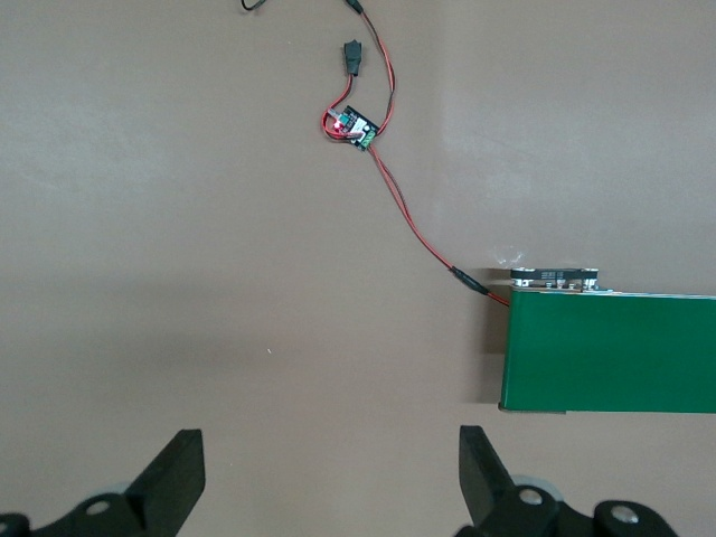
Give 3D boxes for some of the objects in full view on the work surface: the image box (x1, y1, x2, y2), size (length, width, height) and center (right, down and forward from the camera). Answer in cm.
small circuit board: [510, 267, 599, 292], [12.6, 2.6, 6.5], [24.4, 1.2, 54.8] cm

